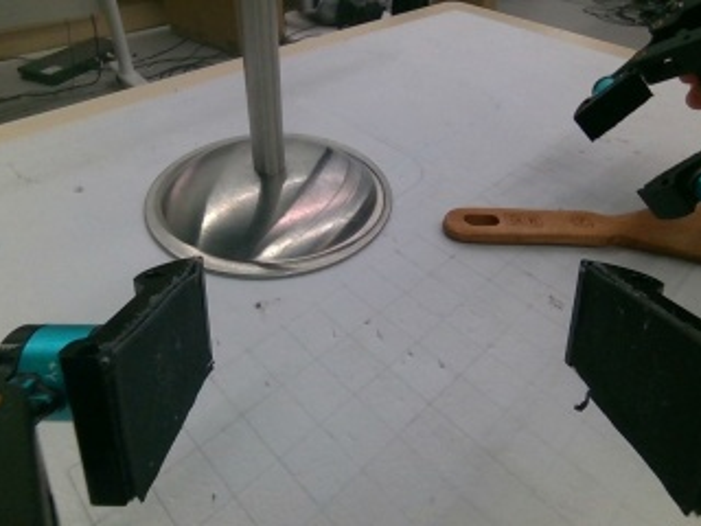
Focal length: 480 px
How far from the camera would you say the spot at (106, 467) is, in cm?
Approximately 6.7 cm

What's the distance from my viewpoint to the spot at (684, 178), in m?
Approximately 0.228 m

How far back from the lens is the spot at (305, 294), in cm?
Approximately 23.4 cm

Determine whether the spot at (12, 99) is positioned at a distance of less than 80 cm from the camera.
No

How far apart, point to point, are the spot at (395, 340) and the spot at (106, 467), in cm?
Approximately 15.9 cm

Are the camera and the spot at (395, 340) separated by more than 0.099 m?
Yes

